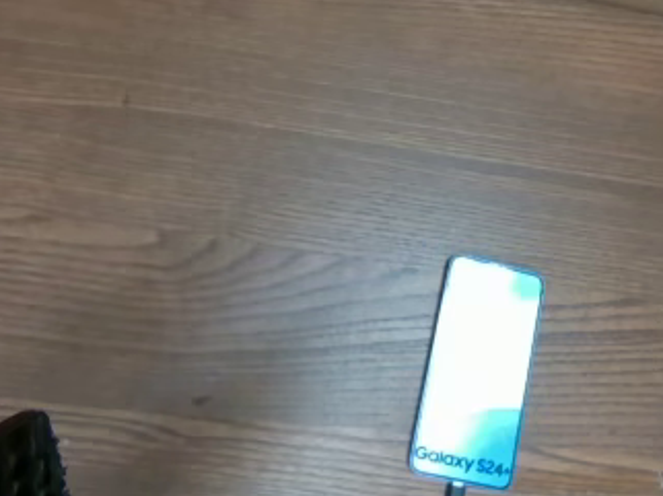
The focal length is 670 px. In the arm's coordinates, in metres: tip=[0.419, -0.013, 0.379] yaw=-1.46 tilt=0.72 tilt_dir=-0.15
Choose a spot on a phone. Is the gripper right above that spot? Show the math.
Phone: at (482, 346)
Spot straight below the gripper: (263, 392)
Offset right in the picture ≈ 0.156 m
Offset up in the picture ≈ 0.034 m
Picture right, in the arm's axes = (cos(yaw), sin(yaw)) = (cos(-1.46), sin(-1.46)) = (0.111, -0.994)
Picture up, in the arm's axes = (-sin(yaw), cos(yaw)) = (0.994, 0.111)
Move = offset right × picture right + offset up × picture up = 0.156 × (0.111, -0.994) + 0.034 × (0.994, 0.111) = (0.051, -0.151) m
New position = tip + move = (0.419, -0.013) + (0.051, -0.151) = (0.470, -0.164) m
Distance to move = √(0.051² + (-0.151)²) = 0.159 m
Lined up (within 0.02 m)? 0.159 ≥ 0.02, so no
